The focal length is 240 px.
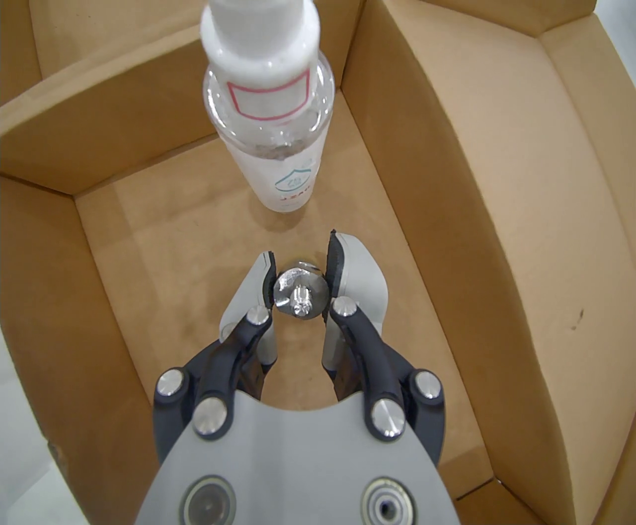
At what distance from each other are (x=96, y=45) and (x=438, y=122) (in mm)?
249

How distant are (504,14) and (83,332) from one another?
33.6 centimetres

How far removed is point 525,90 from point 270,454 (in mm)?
229

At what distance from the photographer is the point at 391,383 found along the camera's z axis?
0.211 ft

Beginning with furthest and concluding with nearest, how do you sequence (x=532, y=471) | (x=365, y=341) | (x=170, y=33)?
1. (x=532, y=471)
2. (x=170, y=33)
3. (x=365, y=341)

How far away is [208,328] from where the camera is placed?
0.16m

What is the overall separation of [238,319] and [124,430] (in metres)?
0.12

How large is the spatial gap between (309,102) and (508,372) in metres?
0.16

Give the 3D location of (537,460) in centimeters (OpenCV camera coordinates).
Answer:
(13.0, 11.8, 11.5)

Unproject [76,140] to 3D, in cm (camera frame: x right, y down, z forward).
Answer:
(-12.5, -6.0, 11.9)

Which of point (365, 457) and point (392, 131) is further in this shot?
point (392, 131)

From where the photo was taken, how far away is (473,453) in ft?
0.53

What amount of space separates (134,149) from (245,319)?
0.444 feet

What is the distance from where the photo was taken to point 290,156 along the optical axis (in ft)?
0.25

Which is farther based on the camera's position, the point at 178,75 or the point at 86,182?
the point at 86,182

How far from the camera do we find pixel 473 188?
0.10m

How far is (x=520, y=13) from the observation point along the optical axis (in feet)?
0.47

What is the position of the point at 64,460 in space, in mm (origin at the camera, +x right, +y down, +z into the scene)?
(-108, 92, 91)

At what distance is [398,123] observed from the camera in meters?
0.13

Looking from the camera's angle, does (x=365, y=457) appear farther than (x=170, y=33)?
No

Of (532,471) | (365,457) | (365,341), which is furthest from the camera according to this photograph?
(532,471)

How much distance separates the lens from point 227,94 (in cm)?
5.8

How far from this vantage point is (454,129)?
0.10 metres
